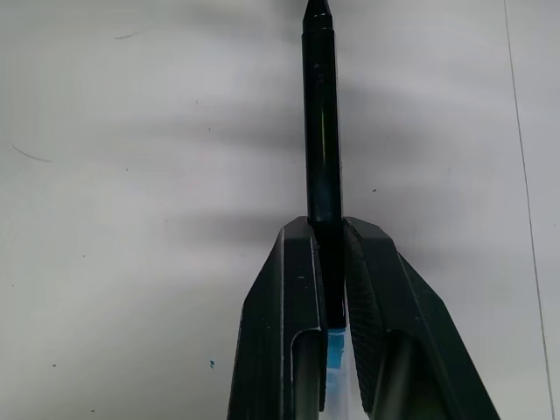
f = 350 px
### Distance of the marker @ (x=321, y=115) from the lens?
~9.4 centimetres.

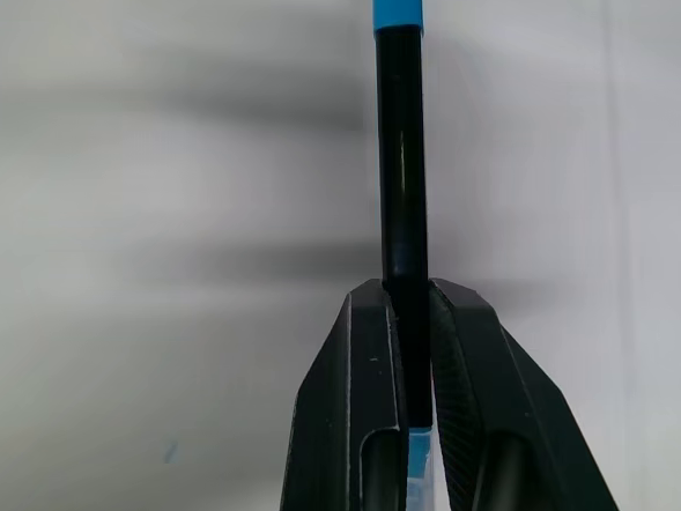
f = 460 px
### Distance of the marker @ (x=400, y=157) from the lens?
~9.3 centimetres.

